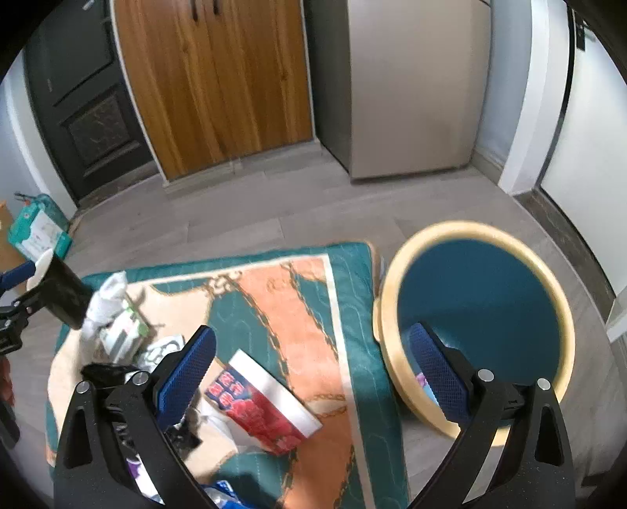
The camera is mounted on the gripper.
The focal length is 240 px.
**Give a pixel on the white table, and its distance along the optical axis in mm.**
white table not found

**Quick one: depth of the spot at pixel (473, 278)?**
approx. 297 millimeters

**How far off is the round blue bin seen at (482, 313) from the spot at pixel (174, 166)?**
approx. 985 millimeters

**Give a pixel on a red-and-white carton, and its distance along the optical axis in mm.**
(262, 403), 169 millimeters

